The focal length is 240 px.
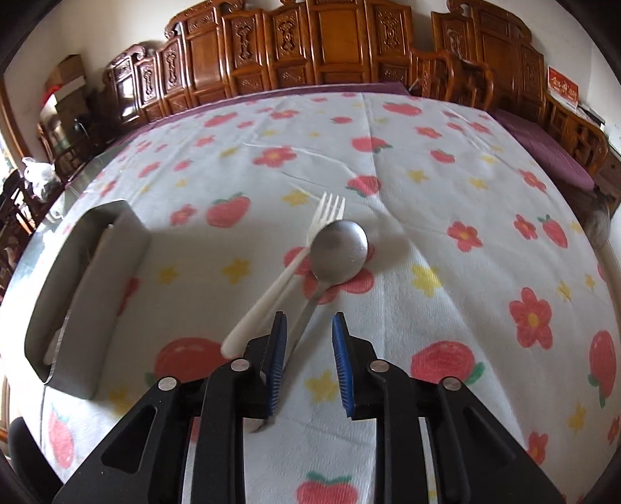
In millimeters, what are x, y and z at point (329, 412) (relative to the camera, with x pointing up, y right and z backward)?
(-93, 11, -117)

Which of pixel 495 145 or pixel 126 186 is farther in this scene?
pixel 126 186

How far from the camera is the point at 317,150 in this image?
0.952 ft

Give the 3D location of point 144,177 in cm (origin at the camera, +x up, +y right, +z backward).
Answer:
(13.5, -29.5, -33.8)

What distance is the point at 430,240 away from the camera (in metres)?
0.184

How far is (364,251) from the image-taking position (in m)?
0.169

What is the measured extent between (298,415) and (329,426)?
0.064 ft

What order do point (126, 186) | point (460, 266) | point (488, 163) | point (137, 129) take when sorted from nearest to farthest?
point (460, 266)
point (488, 163)
point (126, 186)
point (137, 129)

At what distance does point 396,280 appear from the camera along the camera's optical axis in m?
0.166

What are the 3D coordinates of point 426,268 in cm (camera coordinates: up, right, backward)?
(-1.2, 8.8, -16.8)

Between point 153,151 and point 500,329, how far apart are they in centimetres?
63.0

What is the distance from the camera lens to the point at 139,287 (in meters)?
0.189

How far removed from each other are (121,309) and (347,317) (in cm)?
21.1

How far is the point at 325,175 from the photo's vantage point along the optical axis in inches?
10.00

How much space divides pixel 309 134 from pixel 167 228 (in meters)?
0.232

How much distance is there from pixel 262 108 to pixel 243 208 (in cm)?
34.2

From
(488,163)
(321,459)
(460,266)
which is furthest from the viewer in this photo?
(488,163)

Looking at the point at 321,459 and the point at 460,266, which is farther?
the point at 460,266

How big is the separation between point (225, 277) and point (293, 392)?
10.4 centimetres

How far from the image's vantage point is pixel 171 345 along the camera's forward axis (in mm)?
151

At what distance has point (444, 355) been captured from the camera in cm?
12.7

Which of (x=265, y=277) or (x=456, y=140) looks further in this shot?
(x=456, y=140)

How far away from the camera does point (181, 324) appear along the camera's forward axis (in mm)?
162
